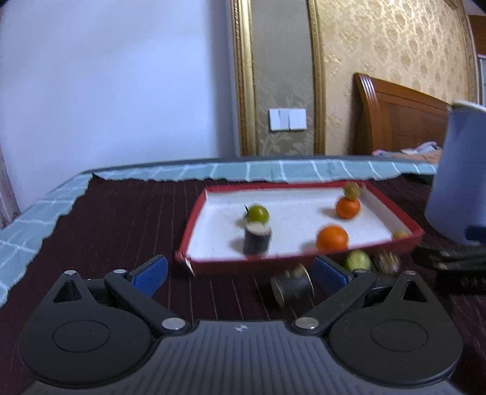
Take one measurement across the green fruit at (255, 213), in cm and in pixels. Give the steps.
Real span ≈ 3.4 cm
Edges: (246, 212), (269, 215)
Apparent span = √((269 − 246)² + (215 − 212)²) = 23 px
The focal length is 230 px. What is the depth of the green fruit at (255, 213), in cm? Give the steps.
Distance = focal length × real span ÷ apparent span = 230 × 3.4 ÷ 23 = 34.0 cm
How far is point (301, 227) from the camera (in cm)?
33.8
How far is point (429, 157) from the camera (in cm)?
95.1
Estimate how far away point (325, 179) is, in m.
0.525
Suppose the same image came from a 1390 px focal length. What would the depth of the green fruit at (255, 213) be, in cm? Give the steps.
Distance = focal length × real span ÷ apparent span = 1390 × 3.4 ÷ 23 = 205.5 cm
